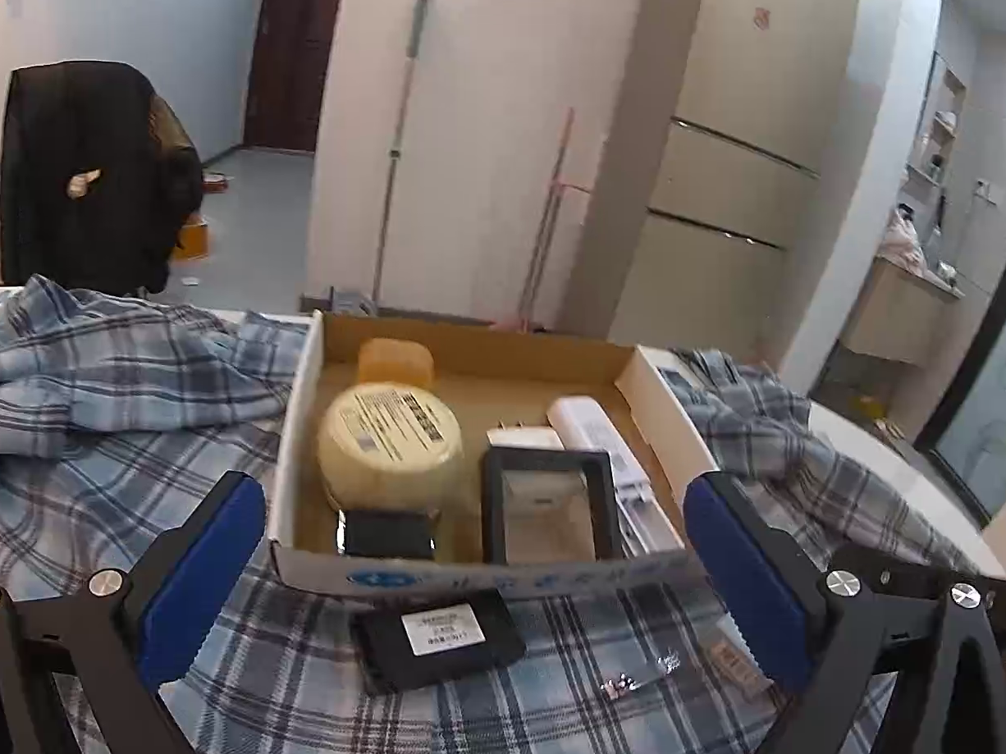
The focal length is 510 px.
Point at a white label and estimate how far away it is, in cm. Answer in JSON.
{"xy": [434, 629], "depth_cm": 17.9}
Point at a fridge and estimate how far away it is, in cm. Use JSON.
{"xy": [747, 119], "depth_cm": 109.4}
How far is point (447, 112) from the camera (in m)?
1.511
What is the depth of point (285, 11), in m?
3.309
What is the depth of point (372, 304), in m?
1.767
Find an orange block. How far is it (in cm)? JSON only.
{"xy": [395, 358], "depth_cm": 27.0}
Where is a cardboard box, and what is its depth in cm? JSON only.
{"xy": [296, 431], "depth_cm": 23.9}
